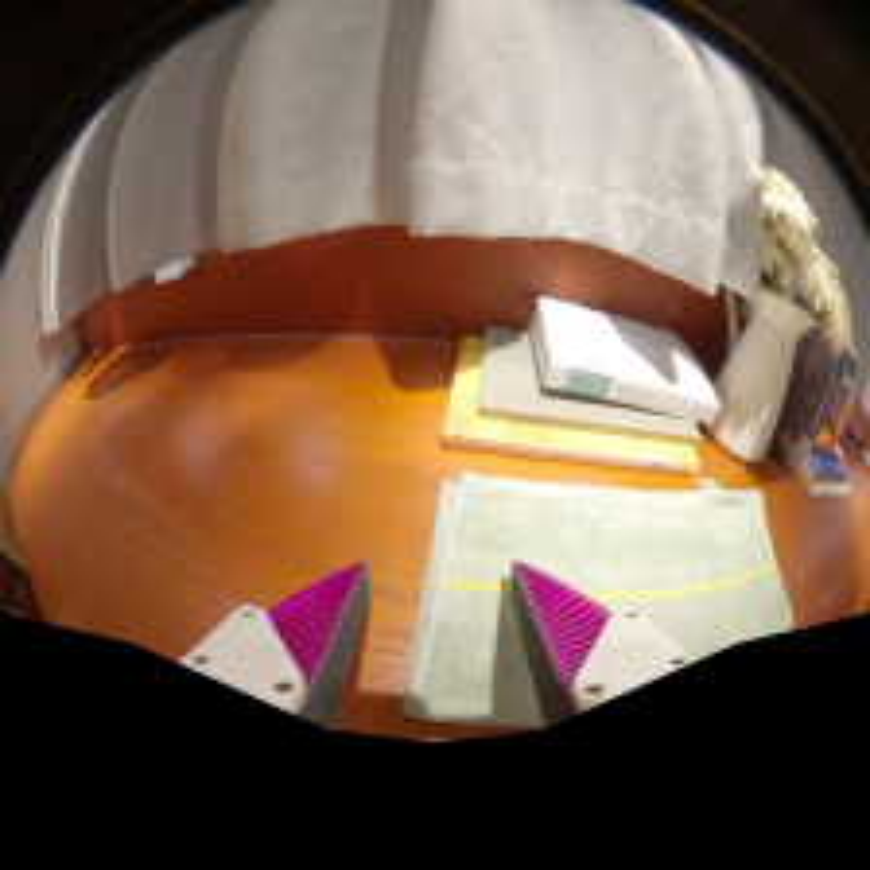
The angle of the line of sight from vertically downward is 48 degrees.
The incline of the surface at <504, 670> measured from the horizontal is 2 degrees.
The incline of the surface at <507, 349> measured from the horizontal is 3 degrees.
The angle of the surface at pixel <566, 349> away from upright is 81 degrees.
